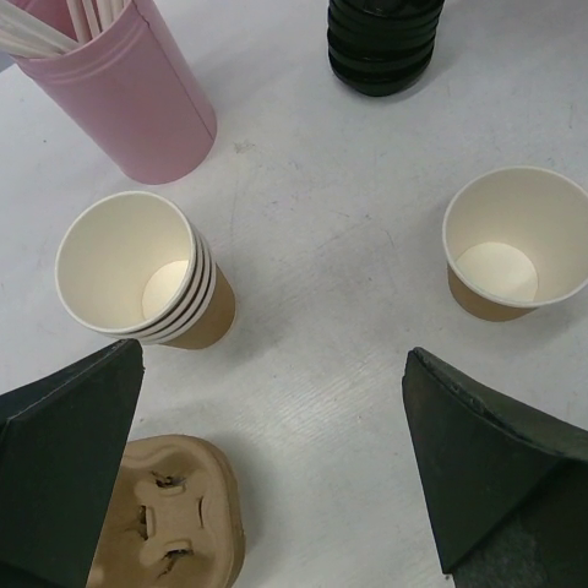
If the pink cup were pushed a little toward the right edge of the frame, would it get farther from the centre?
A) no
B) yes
A
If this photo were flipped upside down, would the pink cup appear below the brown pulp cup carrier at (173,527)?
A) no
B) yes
B
